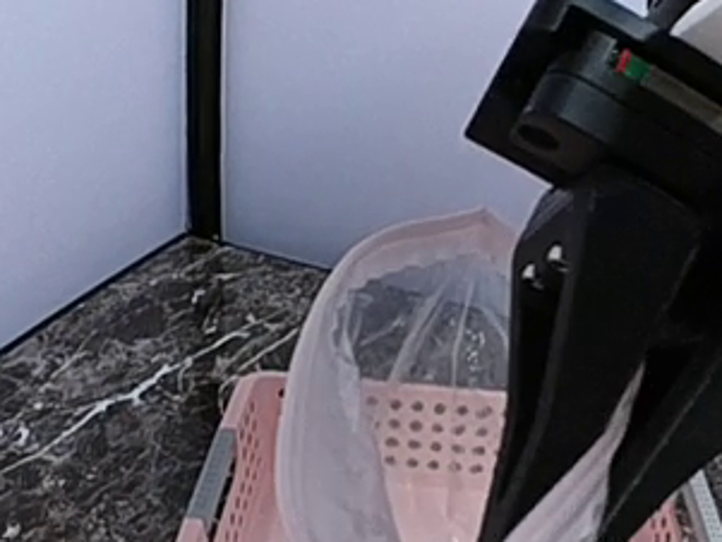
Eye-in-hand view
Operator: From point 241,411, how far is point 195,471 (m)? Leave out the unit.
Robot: 0.099
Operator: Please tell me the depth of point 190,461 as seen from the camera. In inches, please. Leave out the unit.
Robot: 22.9
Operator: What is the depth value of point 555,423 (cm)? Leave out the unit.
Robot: 13.6
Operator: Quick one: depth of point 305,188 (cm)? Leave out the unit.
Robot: 93.9
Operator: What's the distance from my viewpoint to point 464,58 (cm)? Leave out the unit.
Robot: 79.8
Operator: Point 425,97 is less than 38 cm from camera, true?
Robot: no
